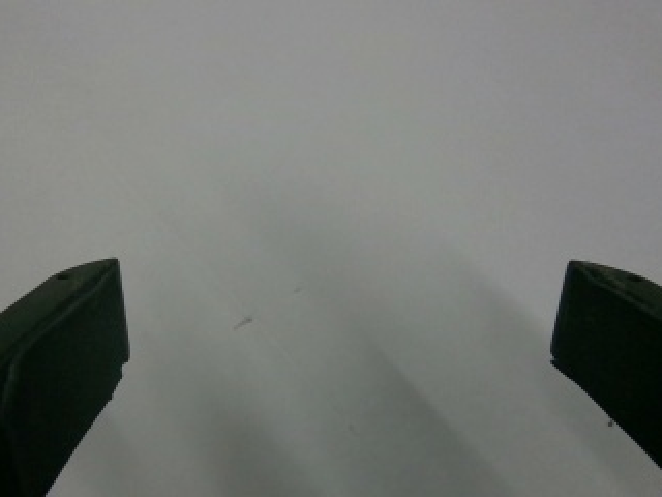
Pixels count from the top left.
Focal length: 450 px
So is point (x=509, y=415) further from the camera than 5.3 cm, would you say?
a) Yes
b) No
a) Yes
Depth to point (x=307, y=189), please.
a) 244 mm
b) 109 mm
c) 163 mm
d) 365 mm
c) 163 mm
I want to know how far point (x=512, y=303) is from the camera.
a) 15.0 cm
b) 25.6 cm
a) 15.0 cm
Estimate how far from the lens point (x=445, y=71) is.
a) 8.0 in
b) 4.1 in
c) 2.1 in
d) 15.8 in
a) 8.0 in
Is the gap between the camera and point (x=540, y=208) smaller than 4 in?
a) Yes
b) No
b) No
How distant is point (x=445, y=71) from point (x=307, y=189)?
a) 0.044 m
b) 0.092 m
b) 0.092 m
